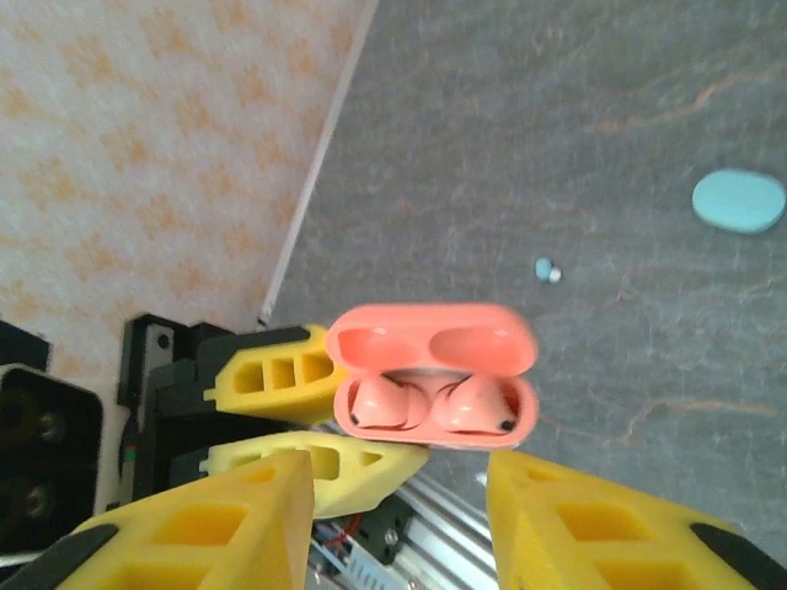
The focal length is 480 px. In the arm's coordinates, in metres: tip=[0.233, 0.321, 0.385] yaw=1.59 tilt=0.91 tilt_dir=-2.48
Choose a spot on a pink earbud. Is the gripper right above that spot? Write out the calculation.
Pink earbud: at (469, 406)
Where the gripper would land: (682, 420)
Error right in the image ≈ -0.009 m
Error up in the image ≈ 0.013 m
Image right, in the arm's axes = (cos(yaw), sin(yaw)) = (cos(1.59), sin(1.59)) = (-0.019, 1.000)
Image up, in the arm's axes = (-sin(yaw), cos(yaw)) = (-1.000, -0.019)
Move = error right · image right + error up · image up = -0.009 · (-0.019, 1.000) + 0.013 · (-1.000, -0.019) = (-0.013, -0.009) m
Goal = tip + move = (0.233, 0.321) + (-0.013, -0.009) = (0.220, 0.312) m
Length of the move = √((-0.013)² + (-0.009)²) = 0.016 m
Lined up (within 0.02 m)? 0.016 < 0.02, so yes
